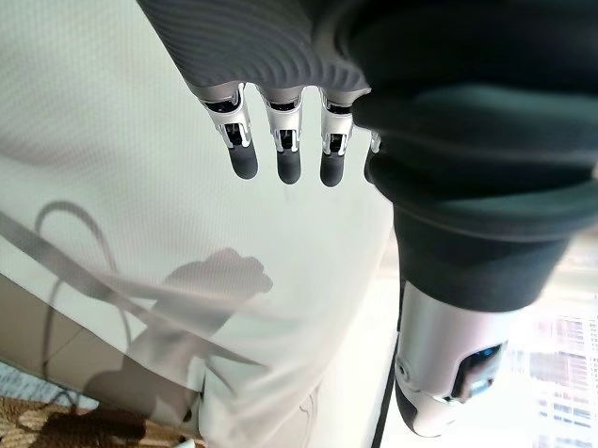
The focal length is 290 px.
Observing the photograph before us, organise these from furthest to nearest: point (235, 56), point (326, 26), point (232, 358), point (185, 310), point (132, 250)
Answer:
point (232, 358)
point (185, 310)
point (132, 250)
point (235, 56)
point (326, 26)

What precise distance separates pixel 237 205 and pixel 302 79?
171 mm

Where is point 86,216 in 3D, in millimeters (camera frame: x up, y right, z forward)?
(5, -147, 209)

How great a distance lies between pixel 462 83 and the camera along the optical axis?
0.148 feet

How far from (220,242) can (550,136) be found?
23.2 centimetres

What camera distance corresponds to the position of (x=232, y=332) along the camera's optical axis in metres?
0.314

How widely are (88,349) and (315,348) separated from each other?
0.260 metres

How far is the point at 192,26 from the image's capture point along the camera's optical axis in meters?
0.072

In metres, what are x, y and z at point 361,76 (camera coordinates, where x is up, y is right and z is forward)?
(0.039, 0.017, 0.080)

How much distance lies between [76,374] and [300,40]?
1.292 feet

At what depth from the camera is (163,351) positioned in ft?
1.157

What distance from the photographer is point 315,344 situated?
38.4 centimetres

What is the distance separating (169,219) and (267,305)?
0.139 meters

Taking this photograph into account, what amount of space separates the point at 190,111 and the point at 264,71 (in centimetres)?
13.8

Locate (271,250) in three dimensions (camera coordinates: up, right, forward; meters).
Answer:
(-0.026, -0.025, 0.284)

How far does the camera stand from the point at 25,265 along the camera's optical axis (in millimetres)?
257

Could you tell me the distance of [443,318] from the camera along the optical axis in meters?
0.060

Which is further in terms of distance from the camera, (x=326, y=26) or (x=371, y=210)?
(x=371, y=210)

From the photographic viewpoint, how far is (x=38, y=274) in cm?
26.4

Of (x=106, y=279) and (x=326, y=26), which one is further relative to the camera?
(x=106, y=279)

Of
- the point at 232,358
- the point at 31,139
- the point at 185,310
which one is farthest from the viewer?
the point at 232,358

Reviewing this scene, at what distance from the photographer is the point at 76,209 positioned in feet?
0.673

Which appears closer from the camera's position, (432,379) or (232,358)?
(432,379)
